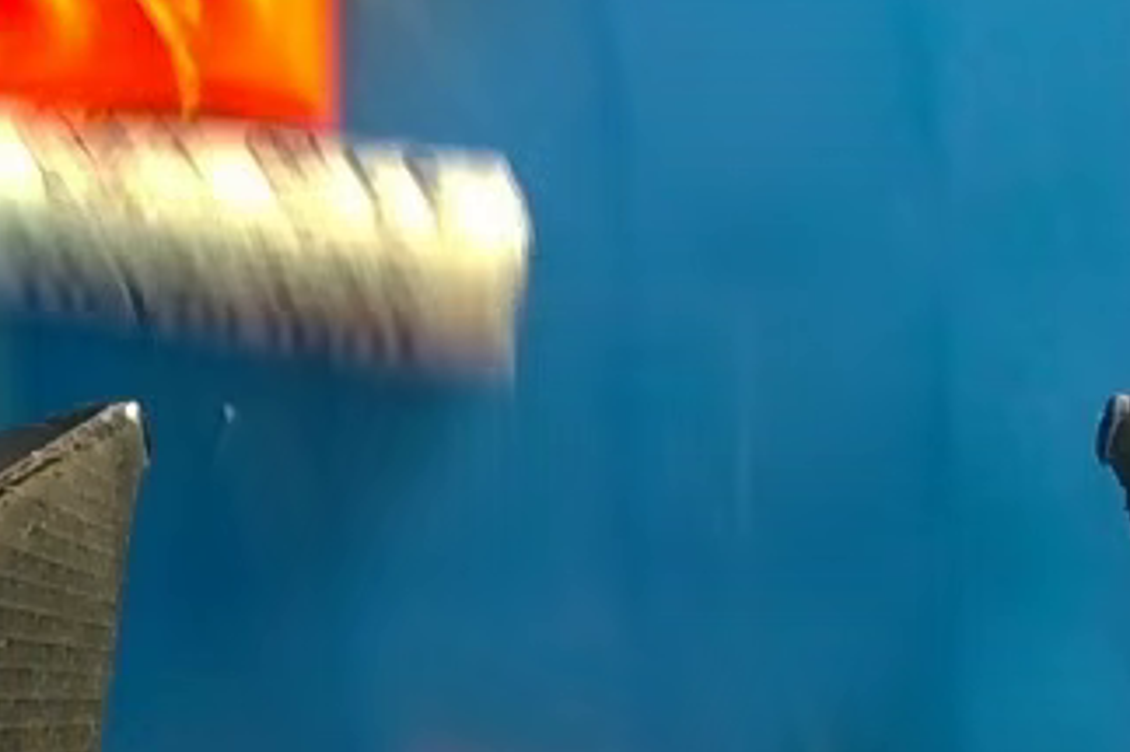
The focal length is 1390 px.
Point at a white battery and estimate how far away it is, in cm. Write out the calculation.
Position in the image: (222, 229)
Opposite edges: (200, 332), (227, 124)
Span in pixels = sqrt((227 - 200)^2 + (332 - 124)^2) = 210 px
Physical span: about 1.7 cm
Depth = focal length * physical span / span in pixels = 1390 * 1.7 / 210 = 11.3 cm
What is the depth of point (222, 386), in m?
0.113
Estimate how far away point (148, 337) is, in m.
0.113
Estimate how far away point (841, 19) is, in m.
0.114
